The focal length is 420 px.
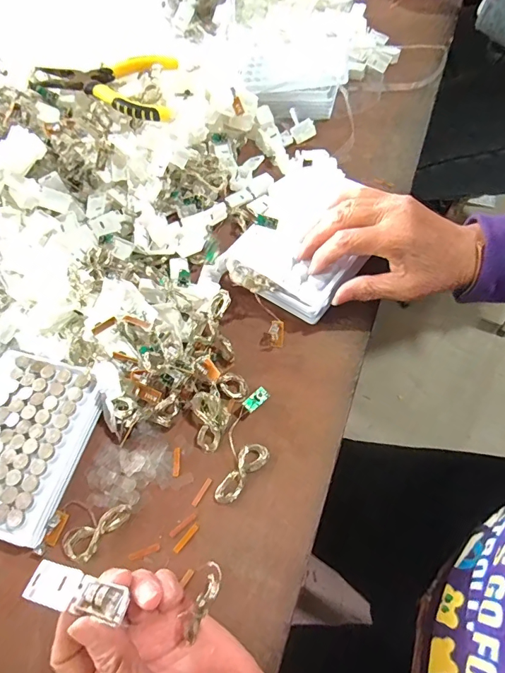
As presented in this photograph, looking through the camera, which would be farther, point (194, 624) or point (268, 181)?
point (268, 181)

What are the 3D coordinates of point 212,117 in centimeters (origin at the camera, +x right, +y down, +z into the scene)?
(-4.5, -24.6, 47.3)

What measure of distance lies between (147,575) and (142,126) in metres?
0.436

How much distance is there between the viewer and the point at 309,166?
1.501 feet

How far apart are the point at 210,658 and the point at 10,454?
19.0 cm

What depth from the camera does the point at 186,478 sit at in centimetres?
30.4

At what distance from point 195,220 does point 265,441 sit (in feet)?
0.759

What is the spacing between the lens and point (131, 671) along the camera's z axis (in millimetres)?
194

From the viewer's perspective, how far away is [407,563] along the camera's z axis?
46.8 cm

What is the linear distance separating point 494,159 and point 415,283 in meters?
0.538

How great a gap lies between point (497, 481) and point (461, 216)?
0.601 meters

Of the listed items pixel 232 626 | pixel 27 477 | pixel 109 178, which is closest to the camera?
pixel 232 626

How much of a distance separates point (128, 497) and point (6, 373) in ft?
0.475

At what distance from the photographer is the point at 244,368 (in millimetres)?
348

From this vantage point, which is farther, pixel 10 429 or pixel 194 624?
pixel 10 429

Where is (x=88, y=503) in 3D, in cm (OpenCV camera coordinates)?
(-12.0, 12.2, 29.8)

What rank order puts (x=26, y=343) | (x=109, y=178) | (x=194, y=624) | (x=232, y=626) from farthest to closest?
1. (x=109, y=178)
2. (x=26, y=343)
3. (x=232, y=626)
4. (x=194, y=624)

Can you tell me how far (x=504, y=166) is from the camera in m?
0.712

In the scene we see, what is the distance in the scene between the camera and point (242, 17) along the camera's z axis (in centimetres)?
61.8

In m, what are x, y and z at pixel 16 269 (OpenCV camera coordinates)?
(-0.216, -0.061, 0.374)

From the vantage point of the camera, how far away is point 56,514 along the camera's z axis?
0.291 metres

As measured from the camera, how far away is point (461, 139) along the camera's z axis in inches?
28.39

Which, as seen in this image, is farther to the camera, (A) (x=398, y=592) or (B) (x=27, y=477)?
(A) (x=398, y=592)
